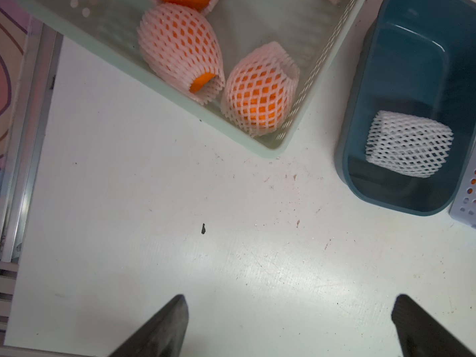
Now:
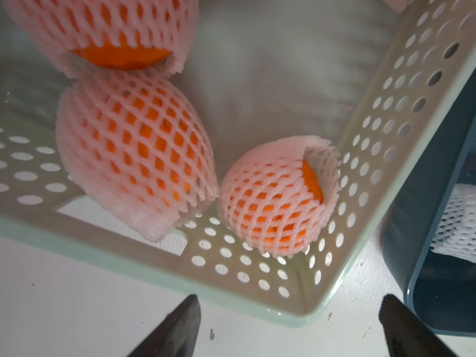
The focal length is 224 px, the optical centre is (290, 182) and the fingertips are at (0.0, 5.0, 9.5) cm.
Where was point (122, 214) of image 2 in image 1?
[174, 74]
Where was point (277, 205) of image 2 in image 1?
[264, 80]
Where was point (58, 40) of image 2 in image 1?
out of view
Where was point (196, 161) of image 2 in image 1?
[213, 57]
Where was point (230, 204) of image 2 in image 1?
[231, 89]
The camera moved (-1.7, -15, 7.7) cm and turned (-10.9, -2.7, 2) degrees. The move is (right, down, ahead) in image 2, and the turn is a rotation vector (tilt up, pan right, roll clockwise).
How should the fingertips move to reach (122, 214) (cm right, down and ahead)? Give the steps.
Match in image 1: (174, 74)
Lens distortion: small, but non-square pixels can throw off triangulation
Estimated depth ~ 11.2 cm
Right of the camera = (x - centre x) * depth / focal length = (122 - 290) * 11.2 / 224 = -8.4 cm
Down from the camera = (y - centre y) * depth / focal length = (214 - 182) * 11.2 / 224 = 1.6 cm
From the fingertips = (right, down, depth) - fingertips = (-8.4, 1.6, 11.2) - (0.0, 5.0, 9.5) = (-8.4, -3.4, 1.7) cm
Would the fingertips close on that exact spot? no
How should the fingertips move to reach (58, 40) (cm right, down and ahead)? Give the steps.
Match in image 1: out of view, so can't triangulate
Estimated depth ~ 9.4 cm
Right of the camera ~ -9.8 cm
Down from the camera ~ -5.6 cm
From the fingertips = (right, down, depth) - fingertips = (-9.8, -5.6, 9.4) - (0.0, 5.0, 9.5) = (-9.8, -10.6, -0.1) cm
Would the fingertips close on that exact spot? no
